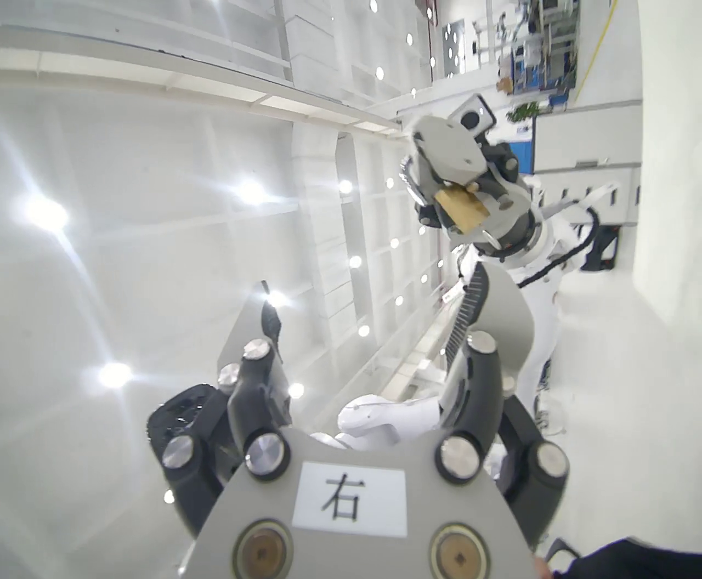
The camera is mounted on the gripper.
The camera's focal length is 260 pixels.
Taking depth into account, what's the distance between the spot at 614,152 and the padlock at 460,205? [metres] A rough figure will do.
2.8
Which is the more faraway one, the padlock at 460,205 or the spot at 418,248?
spot at 418,248
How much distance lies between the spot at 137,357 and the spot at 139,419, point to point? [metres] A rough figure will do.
0.7
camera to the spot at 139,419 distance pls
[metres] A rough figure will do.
2.7
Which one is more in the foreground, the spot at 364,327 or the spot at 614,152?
spot at 614,152
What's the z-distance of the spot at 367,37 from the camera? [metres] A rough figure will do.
5.0
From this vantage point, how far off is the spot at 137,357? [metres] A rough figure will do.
2.7
